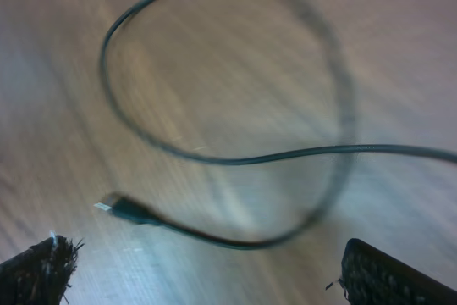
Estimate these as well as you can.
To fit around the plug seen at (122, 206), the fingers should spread 1.7 centimetres.
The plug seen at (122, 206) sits 21.3 centimetres from the camera.
